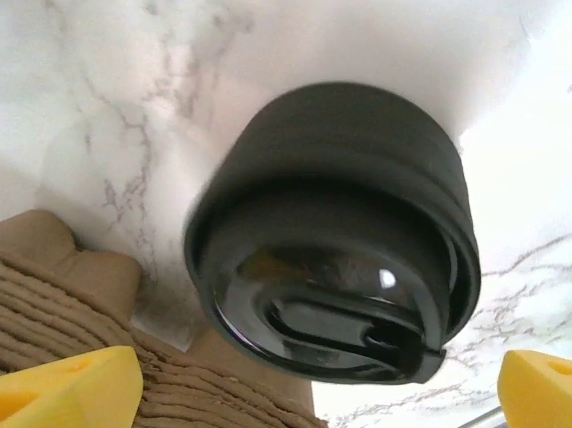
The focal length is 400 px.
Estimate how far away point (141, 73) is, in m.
0.138
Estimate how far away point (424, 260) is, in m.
0.094
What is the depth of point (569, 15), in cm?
10.5
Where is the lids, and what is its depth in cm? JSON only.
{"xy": [332, 243], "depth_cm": 9.0}
